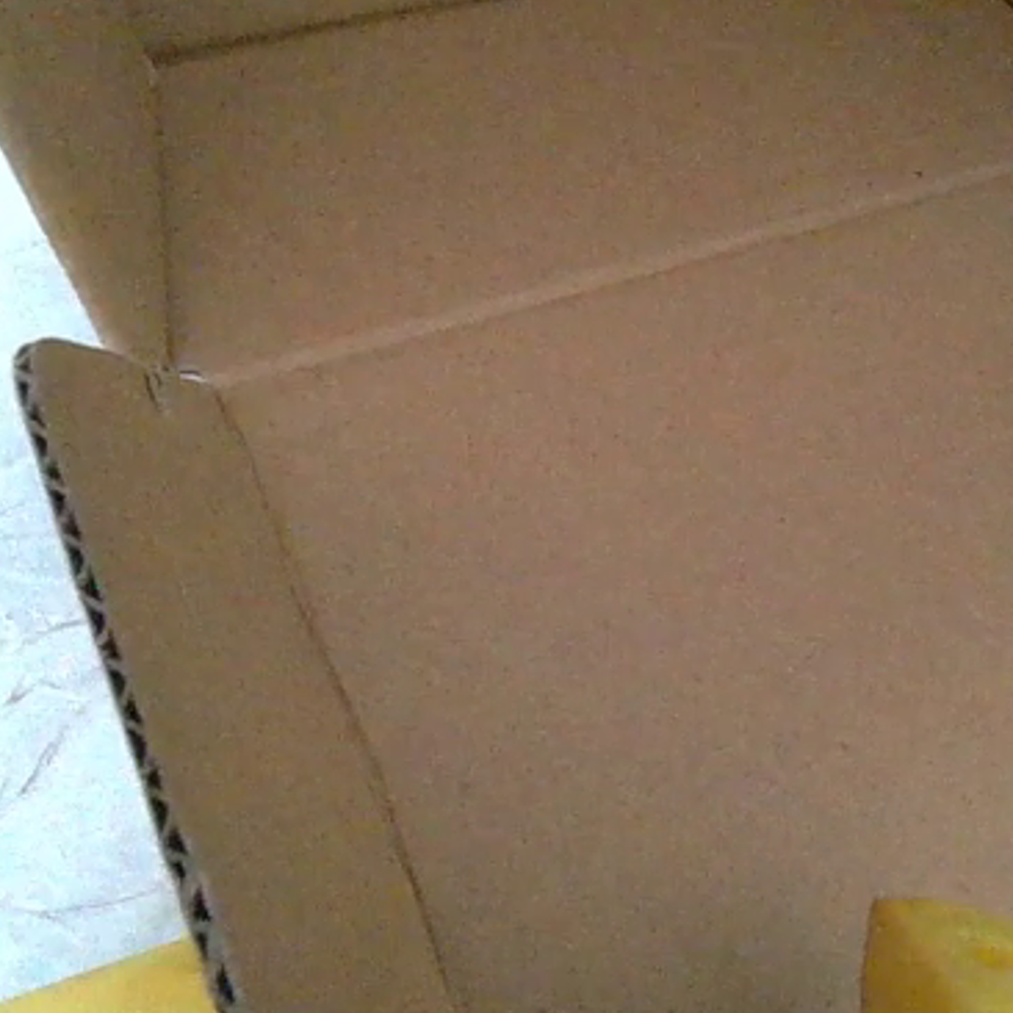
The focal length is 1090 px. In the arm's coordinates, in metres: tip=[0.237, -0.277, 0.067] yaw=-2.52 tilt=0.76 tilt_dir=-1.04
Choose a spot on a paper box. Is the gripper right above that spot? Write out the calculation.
Paper box: pixel (790, 577)
Where the gripper would land: (587, 937)
Offset right in the image ≈ 0.028 m
Offset up in the image ≈ 0.046 m
Image right, in the arm's axes = (cos(yaw), sin(yaw)) = (cos(-2.52), sin(-2.52)) = (-0.813, -0.582)
Image up, in the arm's axes = (-sin(yaw), cos(yaw)) = (0.582, -0.813)
Move = offset right * image right + offset up * image up = 0.028 * (-0.813, -0.582) + 0.046 * (0.582, -0.813) = (0.004, -0.054) m
Target = tip + move = (0.237, -0.277) + (0.004, -0.054) = (0.241, -0.331) m
Distance to move = sqrt(0.004^2 + (-0.054)^2) = 0.054 m
Lined up (within 0.02 m)? 0.054 >= 0.02, so no
